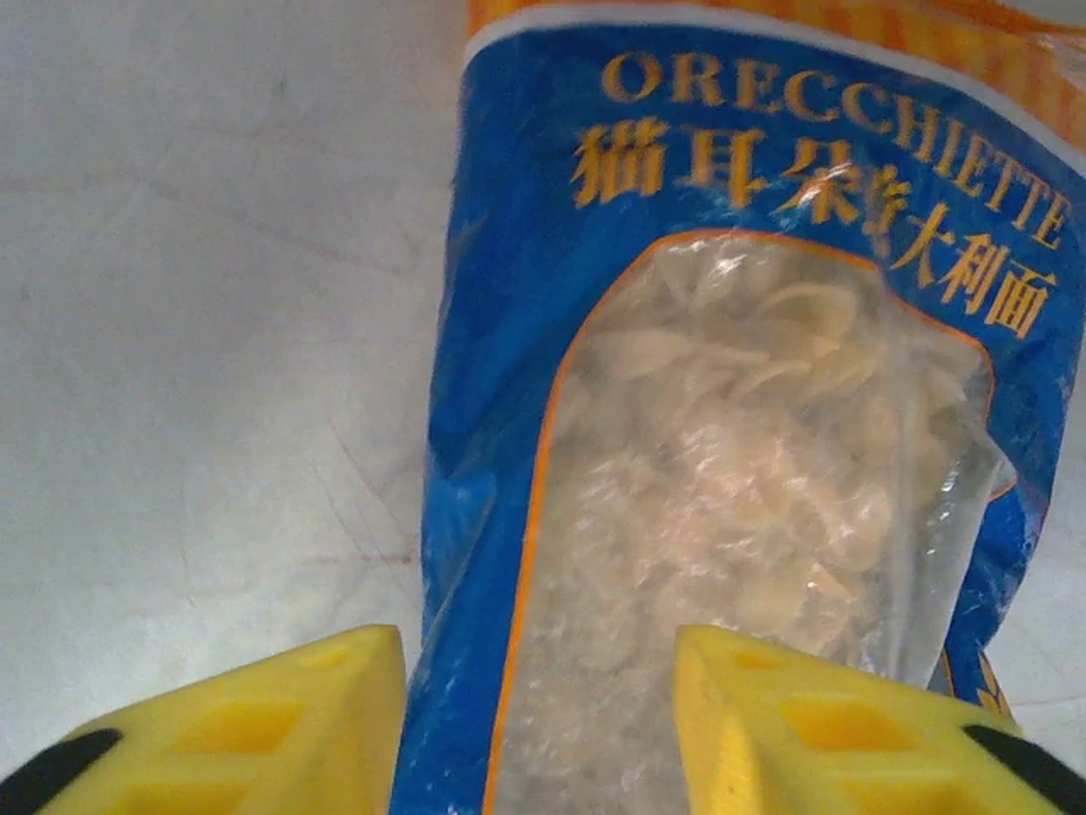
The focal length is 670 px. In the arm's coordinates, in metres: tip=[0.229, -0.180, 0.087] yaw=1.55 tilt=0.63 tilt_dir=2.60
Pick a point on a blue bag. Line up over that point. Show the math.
Blue bag: pixel (749, 423)
Going straight down, the gripper lands at: (500, 631)
Gap right in the image ≈ 0.056 m
Gap up in the image ≈ 0.035 m
Image right, in the arm's axes = (cos(yaw), sin(yaw)) = (cos(1.55), sin(1.55)) = (0.021, 1.000)
Image up, in the arm's axes = (-sin(yaw), cos(yaw)) = (-1.000, 0.021)
Move = gap right × image right + gap up × image up = 0.056 × (0.021, 1.000) + 0.035 × (-1.000, 0.021) = (-0.034, 0.057) m
Target = tip + move = (0.229, -0.180) + (-0.034, 0.057) = (0.195, -0.123) m
Distance to move = √((-0.034)² + 0.057²) = 0.066 m
Lined up before moving (within 0.02 m)? 0.066 ≥ 0.02, so no
